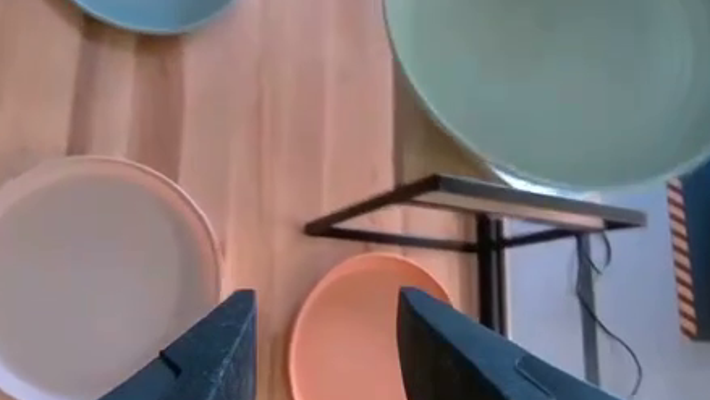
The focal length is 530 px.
In your own frame, how far and which ways do you need to move to touch the salmon pink plate at (356, 365)?

right: 2 in, then down: 9 in, then forward: 12 in

Which direction and how far sideways to align the fingertips with the beige plate at (86, 285)?

left: 6 in

find the forward offset of the beige plate at (86, 285) from the fingertips along the gripper's axis

10 in

